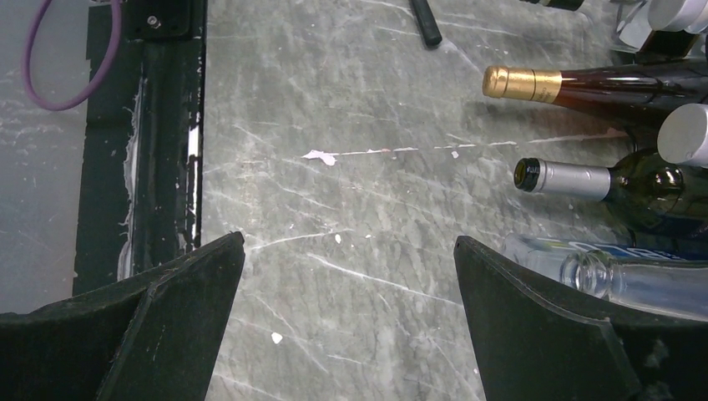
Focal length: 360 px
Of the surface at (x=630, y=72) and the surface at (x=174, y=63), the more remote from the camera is the surface at (x=174, y=63).
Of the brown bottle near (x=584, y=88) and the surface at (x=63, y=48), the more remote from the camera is the surface at (x=63, y=48).
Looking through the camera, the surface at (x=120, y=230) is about 35.0 centimetres away.
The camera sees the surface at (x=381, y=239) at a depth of 34.7 centimetres.
